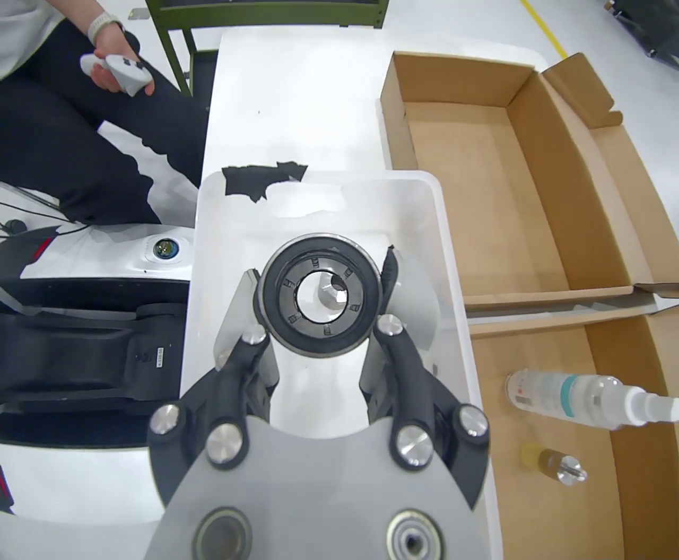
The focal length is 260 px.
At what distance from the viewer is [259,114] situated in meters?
0.349

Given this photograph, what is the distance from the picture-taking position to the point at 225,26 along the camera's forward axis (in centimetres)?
67.7

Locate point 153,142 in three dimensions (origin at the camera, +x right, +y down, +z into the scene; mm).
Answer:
(-381, -273, 531)

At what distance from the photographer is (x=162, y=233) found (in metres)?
0.534

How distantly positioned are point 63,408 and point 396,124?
2.631ft

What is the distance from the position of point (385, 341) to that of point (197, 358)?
5.31 inches

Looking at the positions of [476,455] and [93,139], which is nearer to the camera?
[476,455]

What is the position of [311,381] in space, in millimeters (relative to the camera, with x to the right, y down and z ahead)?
(-19, 111, 250)

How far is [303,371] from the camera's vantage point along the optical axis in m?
0.252

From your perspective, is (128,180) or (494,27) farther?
(494,27)

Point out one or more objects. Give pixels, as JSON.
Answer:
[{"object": "black-and-metal bearing ring", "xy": [275, 318]}, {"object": "clear plastic bin", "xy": [445, 224]}]

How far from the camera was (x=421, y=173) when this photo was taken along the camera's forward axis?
0.214 meters

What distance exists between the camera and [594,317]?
0.213 meters

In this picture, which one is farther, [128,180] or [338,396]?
[128,180]

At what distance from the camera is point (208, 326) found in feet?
0.615

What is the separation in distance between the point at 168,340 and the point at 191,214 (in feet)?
1.841

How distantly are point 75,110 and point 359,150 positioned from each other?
56.4 cm

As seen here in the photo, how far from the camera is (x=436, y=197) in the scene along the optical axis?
20.9 centimetres
